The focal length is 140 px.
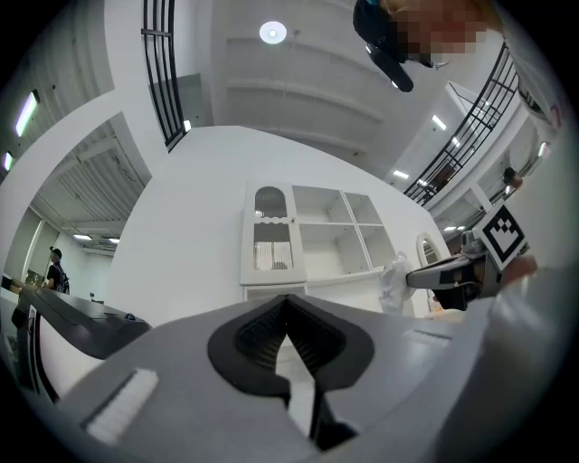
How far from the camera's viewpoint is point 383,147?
4369 mm

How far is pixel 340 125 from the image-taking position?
13.161 feet

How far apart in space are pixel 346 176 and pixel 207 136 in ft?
6.76

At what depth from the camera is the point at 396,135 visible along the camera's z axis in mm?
3806

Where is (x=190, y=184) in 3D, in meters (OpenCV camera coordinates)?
(-0.896, -0.420, 1.074)

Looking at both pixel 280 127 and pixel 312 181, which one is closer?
pixel 312 181

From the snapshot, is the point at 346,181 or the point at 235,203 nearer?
the point at 235,203

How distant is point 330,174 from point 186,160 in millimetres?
1699

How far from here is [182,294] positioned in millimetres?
655

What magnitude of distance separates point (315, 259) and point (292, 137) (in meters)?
4.97

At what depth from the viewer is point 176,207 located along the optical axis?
3.063 ft

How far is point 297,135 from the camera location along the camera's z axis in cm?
431.5

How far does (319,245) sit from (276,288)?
52.7 centimetres

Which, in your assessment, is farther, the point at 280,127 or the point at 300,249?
the point at 280,127

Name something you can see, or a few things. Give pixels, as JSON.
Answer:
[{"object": "wad", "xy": [394, 278]}]

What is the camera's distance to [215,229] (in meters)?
0.91

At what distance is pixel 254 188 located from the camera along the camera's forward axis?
81.9cm

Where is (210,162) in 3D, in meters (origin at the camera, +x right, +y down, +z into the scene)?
(-0.836, -0.739, 1.278)
